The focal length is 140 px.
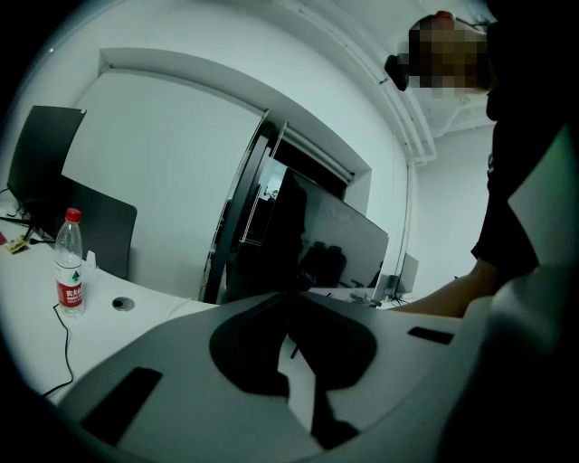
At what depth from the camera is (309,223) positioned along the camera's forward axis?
0.346 meters

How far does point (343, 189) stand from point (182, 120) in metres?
1.211

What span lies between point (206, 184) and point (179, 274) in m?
0.432

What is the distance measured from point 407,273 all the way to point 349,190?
3.046 ft

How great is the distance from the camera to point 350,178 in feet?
3.527

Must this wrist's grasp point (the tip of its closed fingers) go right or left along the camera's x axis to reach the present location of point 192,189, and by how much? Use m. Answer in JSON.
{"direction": "left", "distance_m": 0.433}

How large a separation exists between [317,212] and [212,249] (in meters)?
0.546

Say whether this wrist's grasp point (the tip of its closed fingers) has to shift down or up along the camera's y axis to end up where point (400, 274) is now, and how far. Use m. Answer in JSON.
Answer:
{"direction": "down", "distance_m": 0.337}

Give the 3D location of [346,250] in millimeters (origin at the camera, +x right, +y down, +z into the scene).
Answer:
(191, 79, 427)

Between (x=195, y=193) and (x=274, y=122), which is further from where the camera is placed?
(x=274, y=122)

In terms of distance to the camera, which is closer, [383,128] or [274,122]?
[274,122]

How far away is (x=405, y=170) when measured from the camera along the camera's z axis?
1501 millimetres

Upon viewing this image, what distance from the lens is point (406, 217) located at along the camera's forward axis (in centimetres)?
145.5

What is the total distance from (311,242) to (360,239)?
0.757ft

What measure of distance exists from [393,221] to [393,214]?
0.070 metres

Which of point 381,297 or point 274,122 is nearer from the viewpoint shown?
point 274,122

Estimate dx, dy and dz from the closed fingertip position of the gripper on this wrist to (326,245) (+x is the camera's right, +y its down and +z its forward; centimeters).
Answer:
(10.1, -0.1, 27.0)

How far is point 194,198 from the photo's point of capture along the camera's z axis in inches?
20.86

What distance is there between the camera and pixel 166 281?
0.478 meters

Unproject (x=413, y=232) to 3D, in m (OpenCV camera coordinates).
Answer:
(1.708, 0.078, 1.465)

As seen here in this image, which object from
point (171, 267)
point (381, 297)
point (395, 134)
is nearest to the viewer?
point (171, 267)

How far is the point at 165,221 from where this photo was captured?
468 mm

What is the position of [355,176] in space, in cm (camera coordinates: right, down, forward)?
(58.0, -43.3, 105.8)

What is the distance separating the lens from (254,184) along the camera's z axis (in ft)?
2.446

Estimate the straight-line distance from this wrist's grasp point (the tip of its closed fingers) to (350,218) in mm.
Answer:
380

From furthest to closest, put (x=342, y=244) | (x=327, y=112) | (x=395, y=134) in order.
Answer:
(x=395, y=134), (x=327, y=112), (x=342, y=244)

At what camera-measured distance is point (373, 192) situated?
3.113 feet
